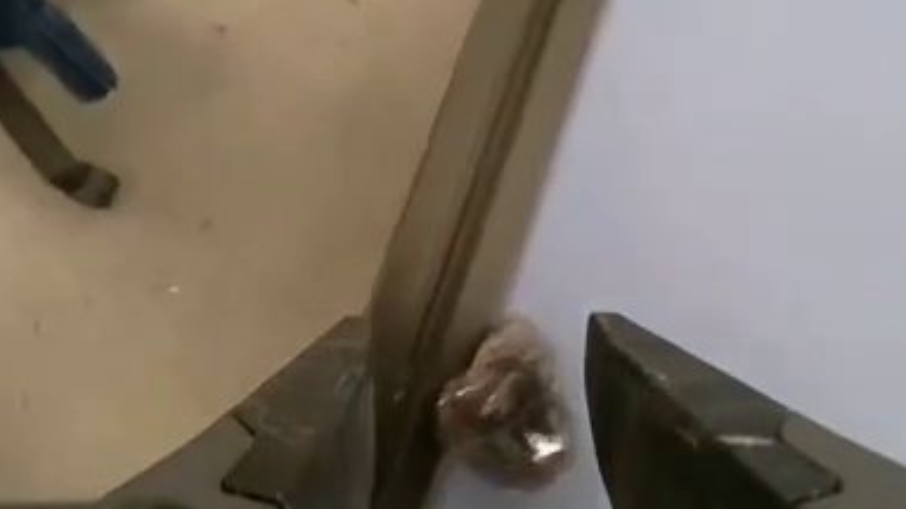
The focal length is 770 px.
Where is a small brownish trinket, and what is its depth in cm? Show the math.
Position in the image: (507, 410)
Endpoints: (466, 367), (566, 451)
Size in the image = √((566 - 466)² + (451 - 367)²) = 131 px
Real size ≈ 2.1 cm
Depth = focal length · real size / size in the image = 770 · 2.1 / 131 = 12.3 cm
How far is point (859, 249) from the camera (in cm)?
13.7
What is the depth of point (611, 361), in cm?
9.5
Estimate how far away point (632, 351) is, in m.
0.09
